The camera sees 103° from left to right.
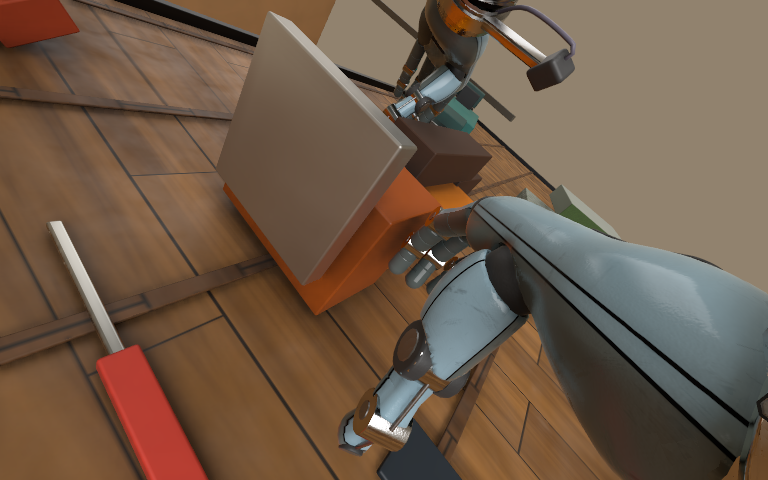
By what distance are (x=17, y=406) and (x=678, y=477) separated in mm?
248

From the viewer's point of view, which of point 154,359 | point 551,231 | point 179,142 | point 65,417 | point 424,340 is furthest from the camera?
point 179,142

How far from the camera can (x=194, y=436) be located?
0.178m

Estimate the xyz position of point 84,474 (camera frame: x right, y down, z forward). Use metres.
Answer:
(-0.143, 0.112, 0.147)

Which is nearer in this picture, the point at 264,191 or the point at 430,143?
the point at 264,191

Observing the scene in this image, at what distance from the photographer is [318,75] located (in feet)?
0.592

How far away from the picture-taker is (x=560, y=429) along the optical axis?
0.371 m

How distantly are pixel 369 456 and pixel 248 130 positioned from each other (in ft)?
0.838

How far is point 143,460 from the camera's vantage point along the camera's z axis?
6.06 inches

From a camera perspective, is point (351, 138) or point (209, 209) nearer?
point (351, 138)

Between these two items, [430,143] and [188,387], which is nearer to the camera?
[188,387]

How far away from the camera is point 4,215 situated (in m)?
0.198

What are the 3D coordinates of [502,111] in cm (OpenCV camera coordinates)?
(65.4, -70.9, 169.4)

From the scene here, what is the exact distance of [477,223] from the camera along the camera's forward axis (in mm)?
132

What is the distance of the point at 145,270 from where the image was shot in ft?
0.734

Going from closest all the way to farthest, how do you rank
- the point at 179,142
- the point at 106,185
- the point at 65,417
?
the point at 65,417 → the point at 106,185 → the point at 179,142

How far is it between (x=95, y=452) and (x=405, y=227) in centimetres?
21.4

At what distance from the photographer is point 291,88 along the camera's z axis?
0.194 meters

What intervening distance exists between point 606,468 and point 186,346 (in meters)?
0.479

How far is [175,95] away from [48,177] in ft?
0.664

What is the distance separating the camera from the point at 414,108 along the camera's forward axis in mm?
344

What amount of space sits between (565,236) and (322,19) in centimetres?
382.6

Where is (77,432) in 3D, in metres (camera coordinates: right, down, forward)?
(-0.154, 0.097, 0.154)
